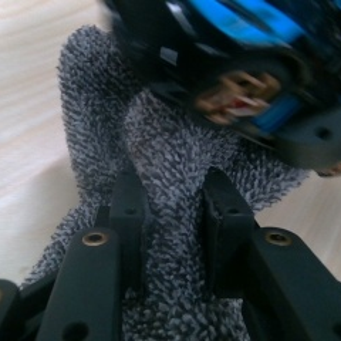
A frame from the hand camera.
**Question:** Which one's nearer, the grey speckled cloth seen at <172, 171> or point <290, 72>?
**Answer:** Point <290, 72>

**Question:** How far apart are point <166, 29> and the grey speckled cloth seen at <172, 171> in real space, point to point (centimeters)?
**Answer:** 3.9cm

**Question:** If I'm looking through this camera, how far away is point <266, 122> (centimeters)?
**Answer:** 8.7cm

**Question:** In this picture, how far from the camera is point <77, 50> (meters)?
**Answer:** 0.105m

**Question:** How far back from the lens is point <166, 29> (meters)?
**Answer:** 0.063m

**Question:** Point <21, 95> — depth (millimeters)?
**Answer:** 166mm

